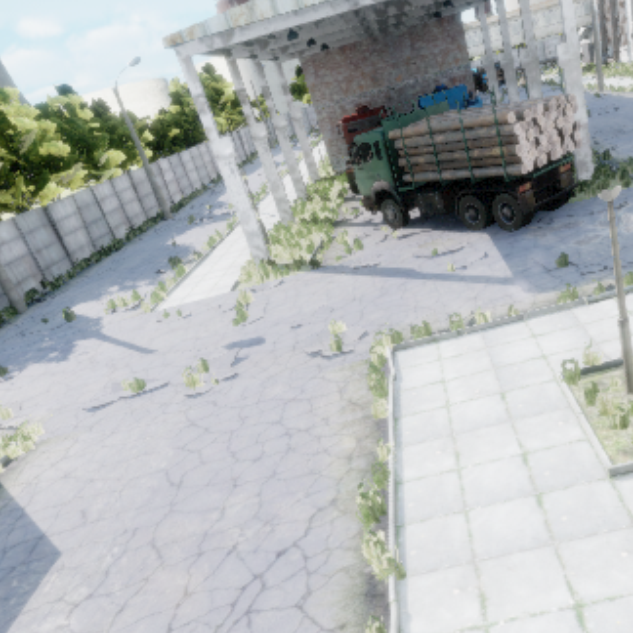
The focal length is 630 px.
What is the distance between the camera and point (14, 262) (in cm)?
3371

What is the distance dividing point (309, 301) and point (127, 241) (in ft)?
89.0

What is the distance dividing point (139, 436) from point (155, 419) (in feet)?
2.34

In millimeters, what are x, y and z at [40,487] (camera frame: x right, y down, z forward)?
(-5383, 3485, 13333)

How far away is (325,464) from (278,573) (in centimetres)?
248

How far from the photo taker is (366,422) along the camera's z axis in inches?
448

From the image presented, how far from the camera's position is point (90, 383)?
60.9 feet

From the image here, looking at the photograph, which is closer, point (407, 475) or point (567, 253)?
point (407, 475)

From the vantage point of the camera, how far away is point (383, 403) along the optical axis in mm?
11615

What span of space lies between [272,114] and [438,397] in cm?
2821

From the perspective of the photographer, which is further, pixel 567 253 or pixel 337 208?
pixel 337 208

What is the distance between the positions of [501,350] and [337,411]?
11.6 ft

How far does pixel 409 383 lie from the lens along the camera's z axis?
40.3 feet

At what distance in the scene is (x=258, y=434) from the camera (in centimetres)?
1236

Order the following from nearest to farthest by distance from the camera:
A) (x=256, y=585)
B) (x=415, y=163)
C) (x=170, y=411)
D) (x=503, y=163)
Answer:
(x=256, y=585) < (x=170, y=411) < (x=503, y=163) < (x=415, y=163)

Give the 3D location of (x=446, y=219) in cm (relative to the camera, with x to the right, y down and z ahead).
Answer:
(513, -368, 2408)

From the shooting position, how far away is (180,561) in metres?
9.36

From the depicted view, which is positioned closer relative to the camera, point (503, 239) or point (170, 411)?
point (170, 411)

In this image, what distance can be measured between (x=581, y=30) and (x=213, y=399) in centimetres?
8123

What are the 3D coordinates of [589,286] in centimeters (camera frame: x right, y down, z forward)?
(635, -71, 1380)

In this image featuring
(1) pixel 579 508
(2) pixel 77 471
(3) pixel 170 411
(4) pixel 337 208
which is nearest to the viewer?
(1) pixel 579 508

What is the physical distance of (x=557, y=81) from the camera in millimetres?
68386

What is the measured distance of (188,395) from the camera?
15.2 meters
